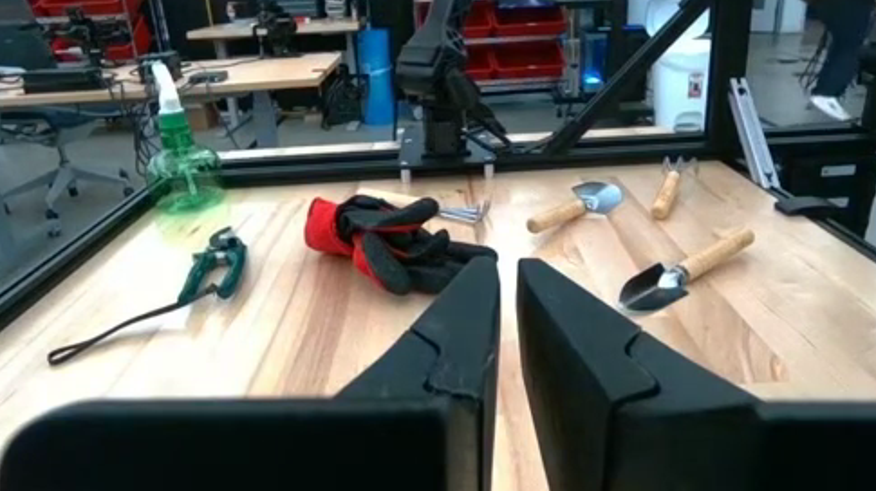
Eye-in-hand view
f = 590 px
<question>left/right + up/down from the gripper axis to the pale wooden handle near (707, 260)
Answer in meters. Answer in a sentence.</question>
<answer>The in-plane displacement from the gripper axis to the pale wooden handle near (707, 260) amounts to 0.196 m right and 0.166 m down.</answer>
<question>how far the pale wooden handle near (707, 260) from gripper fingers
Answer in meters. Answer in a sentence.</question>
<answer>The pale wooden handle near (707, 260) lies roughly 0.424 m from the fingertips.</answer>
